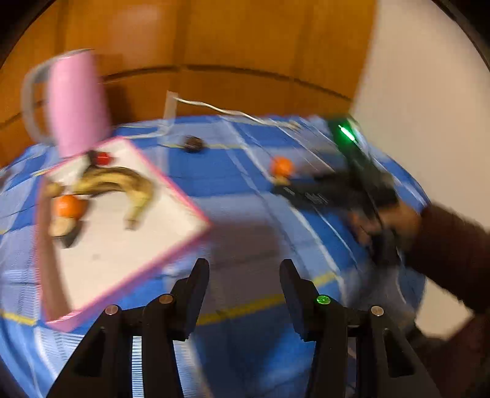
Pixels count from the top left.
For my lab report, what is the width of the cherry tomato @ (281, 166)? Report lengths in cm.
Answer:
Close to 3.9 cm.
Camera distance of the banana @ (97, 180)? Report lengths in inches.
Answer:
7.3 in or so.
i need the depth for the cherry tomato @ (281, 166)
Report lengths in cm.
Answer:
It's roughly 29.7 cm from the lens.
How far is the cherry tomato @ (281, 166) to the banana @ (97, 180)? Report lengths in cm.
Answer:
roughly 27.5 cm
